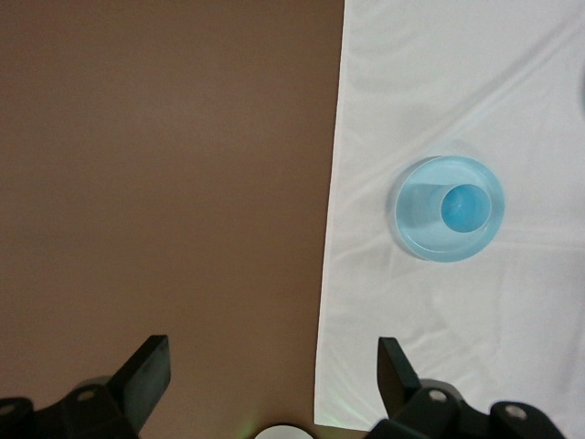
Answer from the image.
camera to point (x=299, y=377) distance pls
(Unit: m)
0.696 m.

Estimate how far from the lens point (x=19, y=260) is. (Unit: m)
0.664 m.

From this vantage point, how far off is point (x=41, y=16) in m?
0.577 m.

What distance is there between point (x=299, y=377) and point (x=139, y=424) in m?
0.616 m.

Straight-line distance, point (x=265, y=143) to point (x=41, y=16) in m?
0.417 m.

